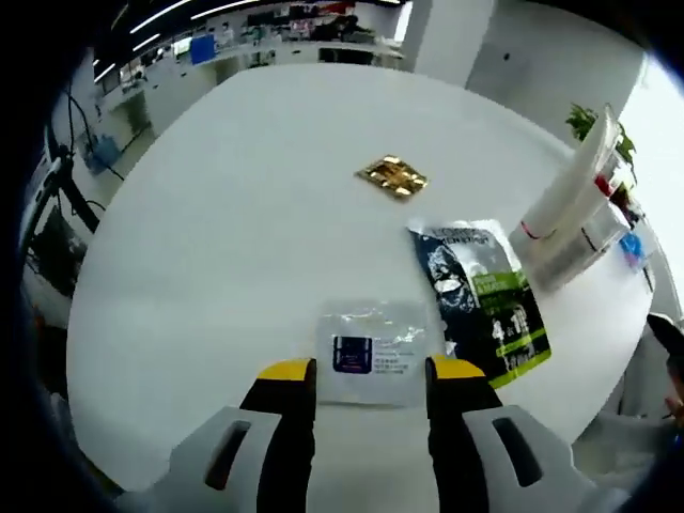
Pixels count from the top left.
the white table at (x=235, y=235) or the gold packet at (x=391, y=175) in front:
The white table
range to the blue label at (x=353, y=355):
5.4 inches
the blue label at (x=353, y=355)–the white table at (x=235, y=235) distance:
5.3 inches
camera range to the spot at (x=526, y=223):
7.2 inches
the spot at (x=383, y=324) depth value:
5.9 inches
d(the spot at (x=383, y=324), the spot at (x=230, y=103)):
20.2 inches
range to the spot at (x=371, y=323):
5.9 inches
